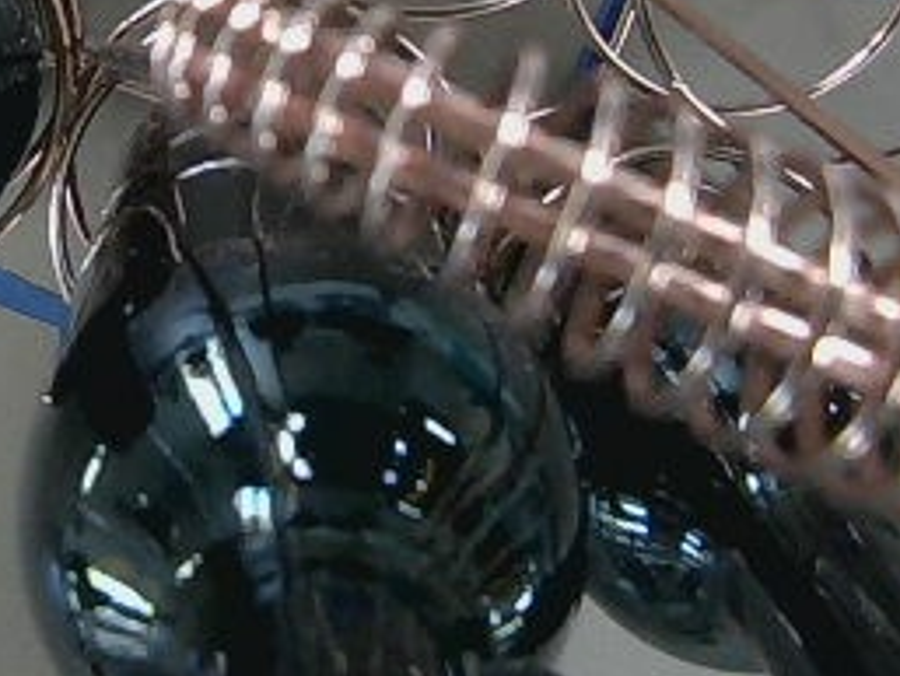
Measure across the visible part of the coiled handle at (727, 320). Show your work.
True span ≈ 2.0 cm
Endpoints: (683, 415), (804, 159)
Span in the image = √((804 − 683)² + (415 − 159)²) = 283 px
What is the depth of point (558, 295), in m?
0.10
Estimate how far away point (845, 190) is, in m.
0.11
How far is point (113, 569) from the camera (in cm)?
18.5
